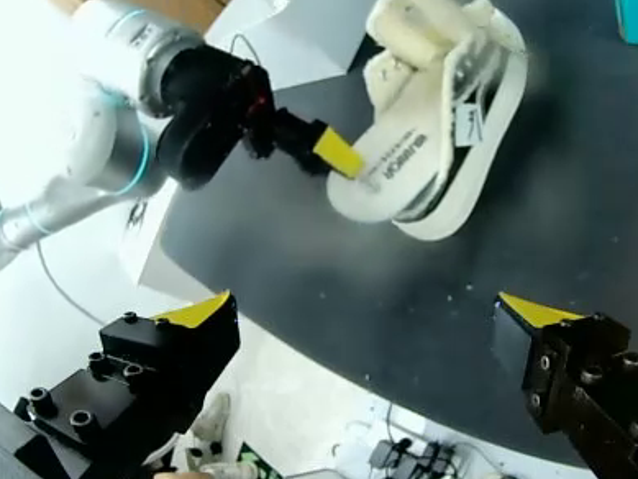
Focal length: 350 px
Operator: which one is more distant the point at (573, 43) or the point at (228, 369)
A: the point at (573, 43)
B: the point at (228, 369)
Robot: B: the point at (228, 369)
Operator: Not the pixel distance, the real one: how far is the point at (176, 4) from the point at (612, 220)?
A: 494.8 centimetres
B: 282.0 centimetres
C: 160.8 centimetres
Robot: C: 160.8 centimetres
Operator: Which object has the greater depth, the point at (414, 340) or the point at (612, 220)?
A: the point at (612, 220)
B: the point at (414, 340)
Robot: B: the point at (414, 340)
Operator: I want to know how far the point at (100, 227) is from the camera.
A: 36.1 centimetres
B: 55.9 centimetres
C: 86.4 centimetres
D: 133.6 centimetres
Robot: D: 133.6 centimetres
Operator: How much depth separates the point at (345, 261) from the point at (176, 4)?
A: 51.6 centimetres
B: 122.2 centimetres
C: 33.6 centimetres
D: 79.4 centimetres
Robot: D: 79.4 centimetres
